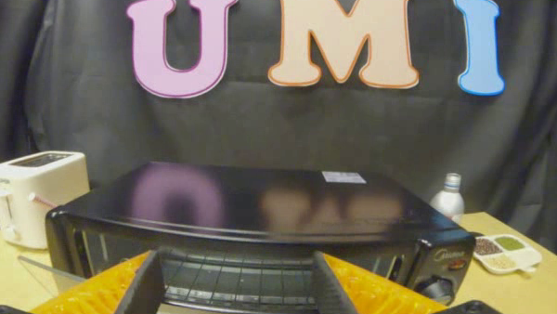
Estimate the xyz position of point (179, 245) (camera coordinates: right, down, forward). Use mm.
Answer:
(-66, 71, 193)

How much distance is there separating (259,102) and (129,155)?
0.373 m

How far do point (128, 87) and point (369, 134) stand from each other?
609 mm

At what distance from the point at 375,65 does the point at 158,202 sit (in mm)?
590

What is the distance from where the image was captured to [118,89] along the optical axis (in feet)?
2.258

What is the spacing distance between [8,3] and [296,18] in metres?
0.834

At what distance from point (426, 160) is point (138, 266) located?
719 mm

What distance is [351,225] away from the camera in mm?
225

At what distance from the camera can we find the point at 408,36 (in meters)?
0.625

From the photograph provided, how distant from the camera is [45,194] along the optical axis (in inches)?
14.74

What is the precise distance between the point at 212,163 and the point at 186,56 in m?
0.304

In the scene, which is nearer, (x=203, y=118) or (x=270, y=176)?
(x=270, y=176)

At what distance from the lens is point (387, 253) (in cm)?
20.0

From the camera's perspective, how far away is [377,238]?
0.204 metres

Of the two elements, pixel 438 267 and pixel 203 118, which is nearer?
pixel 438 267

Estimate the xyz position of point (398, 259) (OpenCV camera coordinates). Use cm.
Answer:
(9.2, 8.9, 20.5)

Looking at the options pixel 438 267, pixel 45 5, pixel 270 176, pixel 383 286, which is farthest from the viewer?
pixel 45 5

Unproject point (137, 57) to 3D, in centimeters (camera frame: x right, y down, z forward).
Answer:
(-35.0, -28.7, 66.8)

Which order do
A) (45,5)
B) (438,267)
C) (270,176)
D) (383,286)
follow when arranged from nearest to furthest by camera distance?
1. (383,286)
2. (438,267)
3. (270,176)
4. (45,5)

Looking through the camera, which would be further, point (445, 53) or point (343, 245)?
point (445, 53)

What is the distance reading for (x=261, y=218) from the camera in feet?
0.754

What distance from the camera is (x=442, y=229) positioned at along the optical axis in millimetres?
213

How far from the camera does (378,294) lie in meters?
0.106
